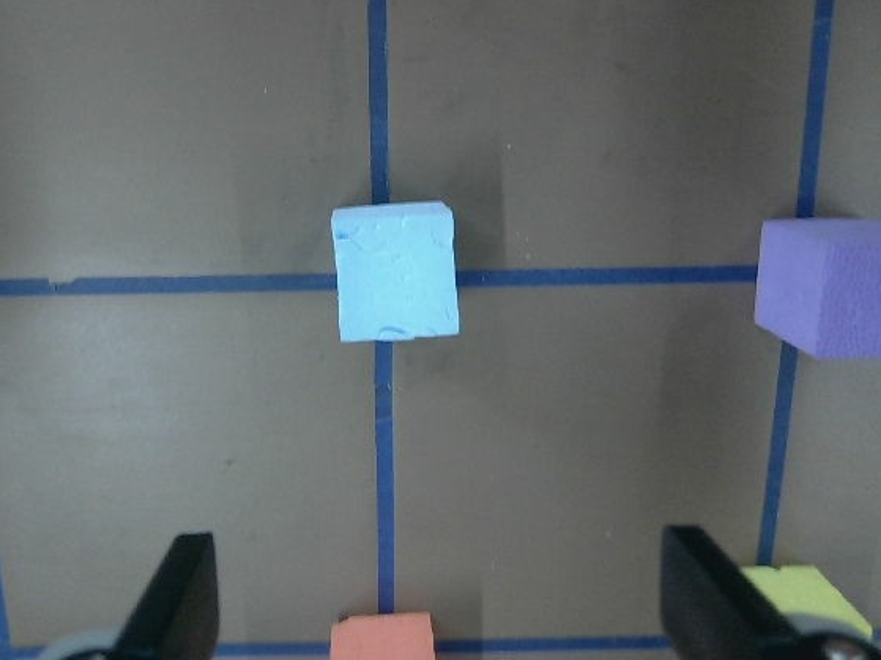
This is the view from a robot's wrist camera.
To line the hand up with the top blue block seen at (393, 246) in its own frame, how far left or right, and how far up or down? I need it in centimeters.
0.6cm to the left, 5.3cm up
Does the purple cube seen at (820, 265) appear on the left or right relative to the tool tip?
right
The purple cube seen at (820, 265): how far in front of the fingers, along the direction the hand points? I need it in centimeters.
about 20.2cm
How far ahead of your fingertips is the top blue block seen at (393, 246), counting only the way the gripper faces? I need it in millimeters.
about 199mm
